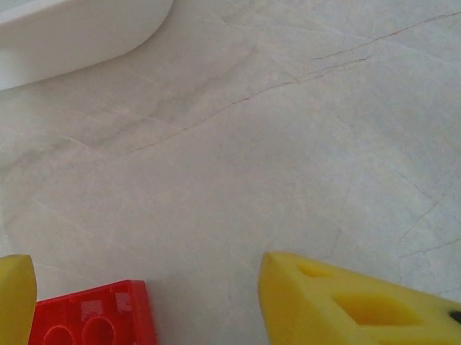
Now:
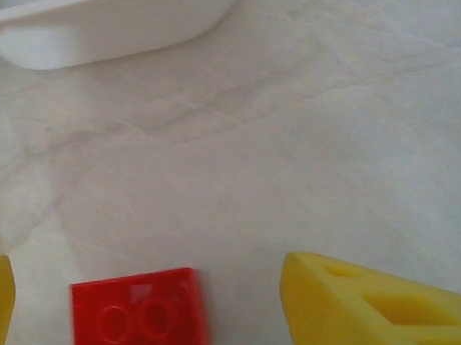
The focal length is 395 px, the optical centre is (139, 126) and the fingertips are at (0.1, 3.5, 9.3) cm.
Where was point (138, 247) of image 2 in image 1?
[89, 263]
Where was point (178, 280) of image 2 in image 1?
[123, 293]
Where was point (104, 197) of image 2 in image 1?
[54, 215]
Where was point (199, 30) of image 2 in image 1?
[137, 41]
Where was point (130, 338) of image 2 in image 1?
out of view
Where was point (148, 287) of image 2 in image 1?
[94, 304]
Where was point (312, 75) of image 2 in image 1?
[247, 77]
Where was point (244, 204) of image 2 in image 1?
[188, 212]
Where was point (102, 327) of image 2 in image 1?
out of view
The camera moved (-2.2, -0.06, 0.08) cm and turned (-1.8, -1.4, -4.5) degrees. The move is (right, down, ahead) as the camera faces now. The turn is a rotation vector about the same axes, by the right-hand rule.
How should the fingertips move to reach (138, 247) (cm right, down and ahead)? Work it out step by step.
In image 1: (89, 263)
Lens distortion: small
Without the rotation = (89, 263) rotated by (1.8, 1.4, 4.5) degrees = (89, 245)
Shift in x = 89 - 138 = -49 px
Pixels from centre = 89 - 139 = -50 px
Depth = (focal length × move right - pixels from centre × move ahead) / shift = (395 × (-2.2) - (-50) × 0.08) / (-49) = (-869 - (-4)) / (-49) = -865 / (-49) = 17.7 cm
Right of the camera = (x - centre x) × depth / focal length = (138 - 139) × 17.7 / 395 = 0.0 cm
Down from the camera = (y - centre y) × depth / focal length = (247 - 126) × 17.7 / 395 = 5.4 cm
From the fingertips = (right, down, depth) - fingertips = (0.0, 5.4, 17.7) - (0.1, 3.5, 9.3) = (-0.1, 1.9, 8.4) cm
Is that point where the fingertips would close? no
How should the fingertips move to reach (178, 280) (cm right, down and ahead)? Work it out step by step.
In image 1: (123, 293)
Lens distortion: small
Without the rotation = (123, 293) rotated by (1.8, 1.4, 4.5) degrees = (120, 277)
Shift in x = 120 - 178 = -58 px
Pixels from centre = 120 - 139 = -19 px
Depth = (focal length × move right - pixels from centre × move ahead) / shift = (395 × (-2.2) - (-19) × 0.08) / (-58) = (-869 - (-1.52)) / (-58) = -867.48 / (-58) = 15.0 cm
Right of the camera = (x - centre x) × depth / focal length = (178 - 139) × 15.0 / 395 = 1.5 cm
Down from the camera = (y - centre y) × depth / focal length = (280 - 126) × 15.0 / 395 = 5.8 cm
From the fingertips = (right, down, depth) - fingertips = (1.5, 5.8, 15.0) - (0.1, 3.5, 9.3) = (1.4, 2.3, 5.7) cm
Is that point where the fingertips would close? no
